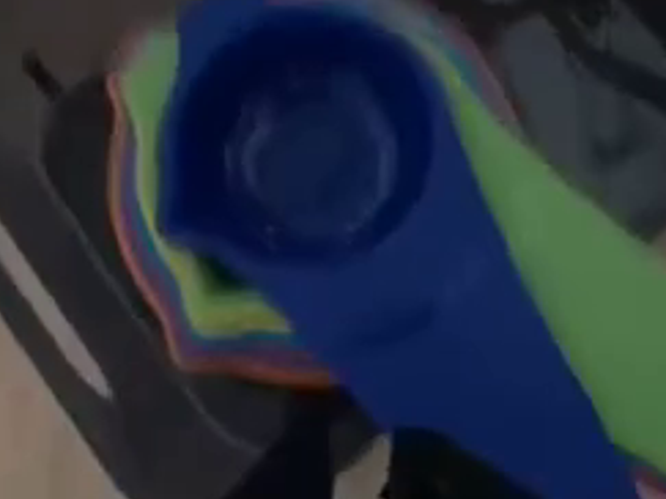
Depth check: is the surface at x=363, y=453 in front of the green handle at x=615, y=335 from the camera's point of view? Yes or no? no
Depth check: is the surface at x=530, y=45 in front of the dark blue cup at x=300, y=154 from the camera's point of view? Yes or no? no
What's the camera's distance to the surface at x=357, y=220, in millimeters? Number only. 159
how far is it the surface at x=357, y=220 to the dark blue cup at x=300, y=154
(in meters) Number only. 0.016
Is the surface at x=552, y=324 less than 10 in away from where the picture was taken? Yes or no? yes
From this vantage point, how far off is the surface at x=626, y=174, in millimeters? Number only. 241
